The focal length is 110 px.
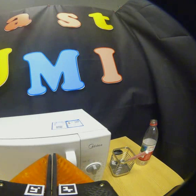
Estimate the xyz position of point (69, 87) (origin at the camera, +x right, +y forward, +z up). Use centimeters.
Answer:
(-16.5, 64.3, 6.9)

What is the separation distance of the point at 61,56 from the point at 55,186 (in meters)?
0.707

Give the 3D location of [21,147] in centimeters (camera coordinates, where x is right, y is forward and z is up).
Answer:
(-14.0, 15.9, -11.1)

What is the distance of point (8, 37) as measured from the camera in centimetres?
50.3

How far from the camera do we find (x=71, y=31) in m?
0.667

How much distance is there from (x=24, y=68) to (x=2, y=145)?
0.571 m

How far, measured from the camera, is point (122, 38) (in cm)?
78.1

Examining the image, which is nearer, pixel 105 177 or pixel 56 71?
pixel 105 177

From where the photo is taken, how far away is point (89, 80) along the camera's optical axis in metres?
0.686

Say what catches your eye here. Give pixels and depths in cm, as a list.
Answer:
- dial [93, 168]: 22.7 cm

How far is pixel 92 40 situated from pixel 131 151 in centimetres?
77.8

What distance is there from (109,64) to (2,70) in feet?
2.275

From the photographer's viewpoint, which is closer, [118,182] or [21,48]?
[118,182]

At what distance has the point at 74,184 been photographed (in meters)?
0.062

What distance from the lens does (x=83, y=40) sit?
2.264 feet

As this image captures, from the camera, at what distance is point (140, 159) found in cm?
35.9

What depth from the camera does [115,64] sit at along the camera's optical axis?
0.752m

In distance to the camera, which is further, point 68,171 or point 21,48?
point 21,48
